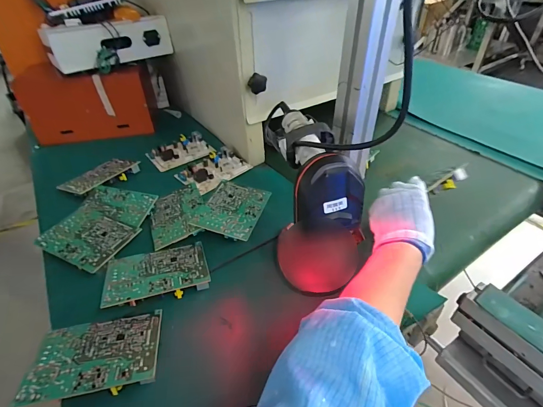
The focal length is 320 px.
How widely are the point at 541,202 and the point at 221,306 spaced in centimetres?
64.0

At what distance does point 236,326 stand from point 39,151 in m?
0.70

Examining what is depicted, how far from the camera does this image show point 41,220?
58.1 centimetres

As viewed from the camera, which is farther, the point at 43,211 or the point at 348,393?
the point at 43,211

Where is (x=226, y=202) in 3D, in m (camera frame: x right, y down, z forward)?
(-0.079, -0.002, 0.553)

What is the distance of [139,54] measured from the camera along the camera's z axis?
76.1 cm

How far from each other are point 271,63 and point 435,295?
0.48 meters

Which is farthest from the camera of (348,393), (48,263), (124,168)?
(124,168)

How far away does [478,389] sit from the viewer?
1.493ft

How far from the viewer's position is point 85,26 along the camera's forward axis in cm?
68.9

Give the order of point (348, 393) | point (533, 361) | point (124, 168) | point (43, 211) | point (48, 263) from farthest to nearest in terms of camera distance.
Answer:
point (124, 168) → point (43, 211) → point (48, 263) → point (533, 361) → point (348, 393)

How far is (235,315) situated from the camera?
0.42 m

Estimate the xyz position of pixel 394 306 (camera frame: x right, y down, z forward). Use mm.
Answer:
(129, 108, 331)

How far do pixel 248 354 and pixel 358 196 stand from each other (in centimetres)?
23.9

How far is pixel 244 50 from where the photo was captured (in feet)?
1.81

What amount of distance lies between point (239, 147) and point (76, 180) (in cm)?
34.3

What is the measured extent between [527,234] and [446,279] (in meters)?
1.04

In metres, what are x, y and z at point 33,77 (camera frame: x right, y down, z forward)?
(-0.578, -0.306, 0.766)

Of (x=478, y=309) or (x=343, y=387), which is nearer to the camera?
(x=343, y=387)

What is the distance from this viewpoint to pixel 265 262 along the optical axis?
50.3 centimetres

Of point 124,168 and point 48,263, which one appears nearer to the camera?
point 48,263

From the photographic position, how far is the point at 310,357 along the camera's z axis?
25.2 cm

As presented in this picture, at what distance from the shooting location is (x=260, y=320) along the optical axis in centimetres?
42.8
